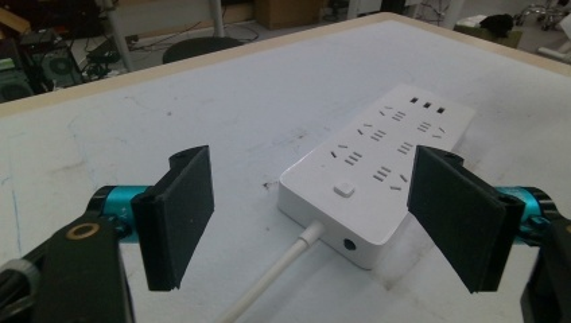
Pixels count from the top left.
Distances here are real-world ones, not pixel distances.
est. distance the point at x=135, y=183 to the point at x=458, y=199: 0.239 metres.
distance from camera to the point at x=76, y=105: 0.332 metres.
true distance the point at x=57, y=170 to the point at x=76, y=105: 0.114 metres.
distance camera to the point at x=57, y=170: 0.253 metres.
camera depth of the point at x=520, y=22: 2.868 metres.
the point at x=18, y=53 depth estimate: 1.157 metres.
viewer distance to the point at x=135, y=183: 0.245 metres.
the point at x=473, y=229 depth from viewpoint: 0.076 metres.
